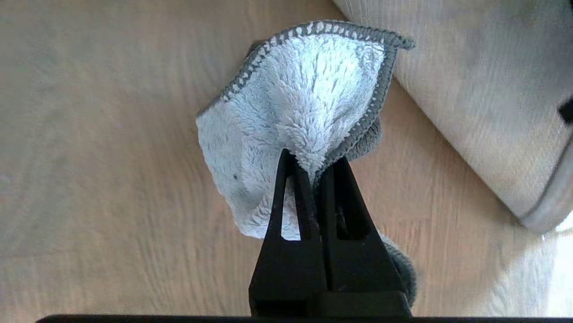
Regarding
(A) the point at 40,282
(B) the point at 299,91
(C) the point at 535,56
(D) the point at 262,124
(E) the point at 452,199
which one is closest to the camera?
(B) the point at 299,91

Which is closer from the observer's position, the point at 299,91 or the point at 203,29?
the point at 299,91

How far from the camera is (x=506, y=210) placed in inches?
14.77

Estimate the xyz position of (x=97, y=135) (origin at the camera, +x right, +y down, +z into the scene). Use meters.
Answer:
(-0.161, -0.026, 0.246)

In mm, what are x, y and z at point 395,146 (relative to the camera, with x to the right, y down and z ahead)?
(119, -22, 318)

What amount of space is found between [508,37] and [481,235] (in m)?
0.257

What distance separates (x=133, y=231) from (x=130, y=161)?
6.5 centimetres

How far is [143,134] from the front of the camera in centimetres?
25.5

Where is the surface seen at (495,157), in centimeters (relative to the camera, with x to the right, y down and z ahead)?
(20.0, -0.8, 27.8)

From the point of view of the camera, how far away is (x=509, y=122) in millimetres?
250

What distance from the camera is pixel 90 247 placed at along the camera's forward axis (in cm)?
26.1

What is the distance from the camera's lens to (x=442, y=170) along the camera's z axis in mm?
338

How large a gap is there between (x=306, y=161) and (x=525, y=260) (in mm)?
460

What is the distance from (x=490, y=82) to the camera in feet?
0.762

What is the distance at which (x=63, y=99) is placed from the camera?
23.3cm

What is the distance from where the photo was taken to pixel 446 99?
25.1cm

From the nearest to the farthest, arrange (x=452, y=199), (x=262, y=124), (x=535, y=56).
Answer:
1. (x=262, y=124)
2. (x=535, y=56)
3. (x=452, y=199)

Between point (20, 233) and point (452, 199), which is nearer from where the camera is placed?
point (20, 233)

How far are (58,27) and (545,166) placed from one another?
0.434 m

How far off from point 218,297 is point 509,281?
1.281ft

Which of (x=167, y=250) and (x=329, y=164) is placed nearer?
(x=329, y=164)

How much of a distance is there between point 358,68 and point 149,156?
0.717ft

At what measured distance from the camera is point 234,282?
30.9 centimetres
